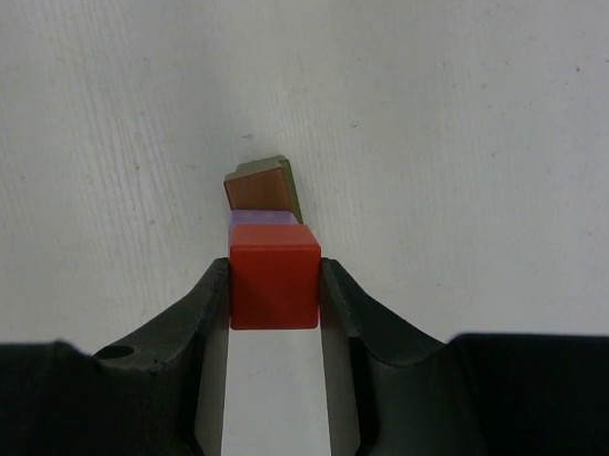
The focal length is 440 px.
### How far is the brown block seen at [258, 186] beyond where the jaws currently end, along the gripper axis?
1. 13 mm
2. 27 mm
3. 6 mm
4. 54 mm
4.

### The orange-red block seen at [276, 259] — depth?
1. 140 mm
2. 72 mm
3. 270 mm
1.

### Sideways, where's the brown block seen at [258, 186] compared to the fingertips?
Left by 10 mm

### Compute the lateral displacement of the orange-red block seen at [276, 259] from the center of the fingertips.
Left by 1 mm

